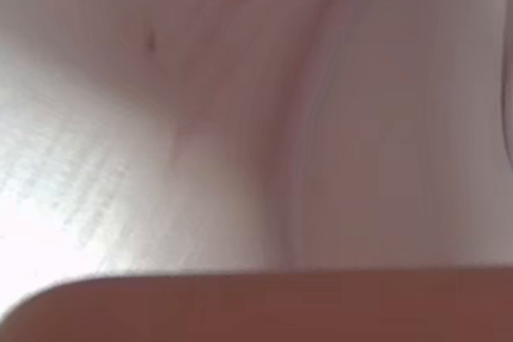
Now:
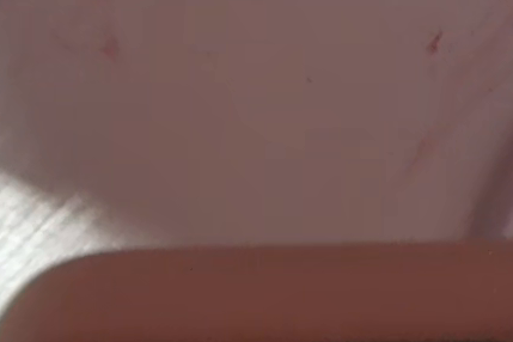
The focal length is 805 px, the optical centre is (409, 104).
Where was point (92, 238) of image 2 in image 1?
out of view
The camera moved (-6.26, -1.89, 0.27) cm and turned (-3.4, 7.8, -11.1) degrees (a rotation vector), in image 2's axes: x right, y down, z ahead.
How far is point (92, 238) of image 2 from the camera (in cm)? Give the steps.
Match in image 1: out of view, so can't triangulate
Depth by eye ≈ 12.0 cm
